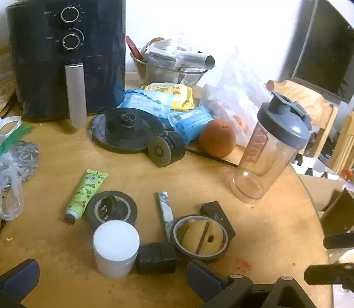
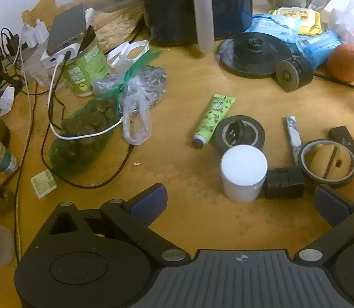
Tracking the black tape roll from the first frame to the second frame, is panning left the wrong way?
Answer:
Yes.
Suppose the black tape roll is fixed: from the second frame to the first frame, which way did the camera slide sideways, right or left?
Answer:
Right.
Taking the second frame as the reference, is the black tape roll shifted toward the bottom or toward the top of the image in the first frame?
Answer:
Toward the bottom.
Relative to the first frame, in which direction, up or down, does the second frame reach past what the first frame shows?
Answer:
Down.
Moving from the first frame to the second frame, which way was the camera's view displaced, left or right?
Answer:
Left.
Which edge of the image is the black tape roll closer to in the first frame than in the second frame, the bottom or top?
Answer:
Bottom.
